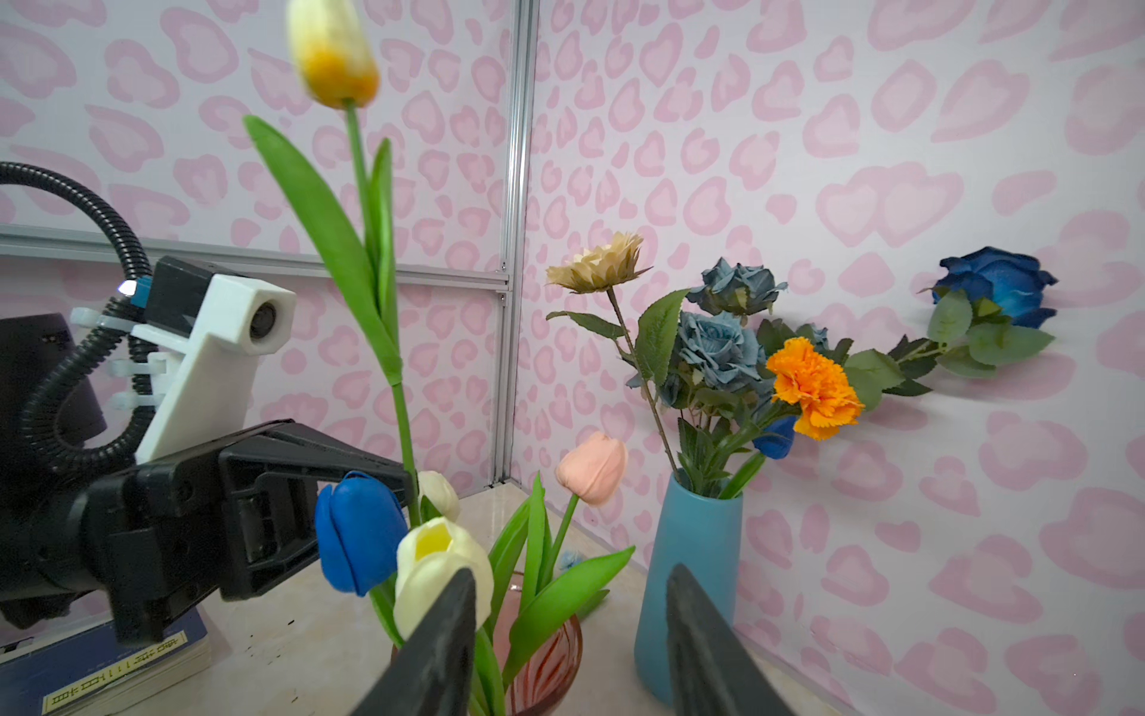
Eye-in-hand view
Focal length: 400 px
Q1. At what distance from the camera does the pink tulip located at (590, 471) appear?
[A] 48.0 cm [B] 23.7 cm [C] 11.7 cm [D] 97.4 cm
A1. [B] 23.7 cm

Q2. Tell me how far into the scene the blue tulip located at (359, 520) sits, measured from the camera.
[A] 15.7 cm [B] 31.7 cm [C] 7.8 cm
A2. [A] 15.7 cm

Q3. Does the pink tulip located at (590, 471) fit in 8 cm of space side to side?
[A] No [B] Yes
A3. [B] Yes

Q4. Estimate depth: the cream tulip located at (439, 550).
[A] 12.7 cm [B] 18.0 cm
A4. [A] 12.7 cm

